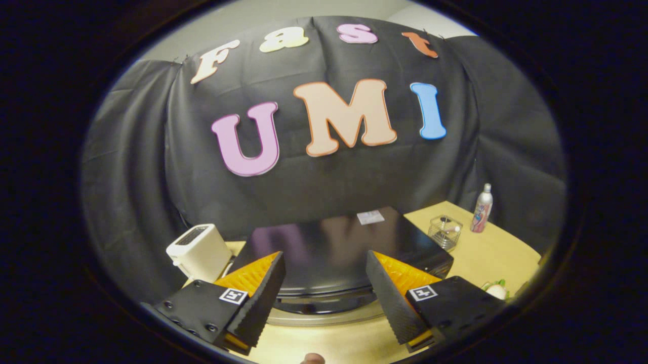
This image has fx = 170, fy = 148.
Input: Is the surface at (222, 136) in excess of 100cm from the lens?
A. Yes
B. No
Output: B.
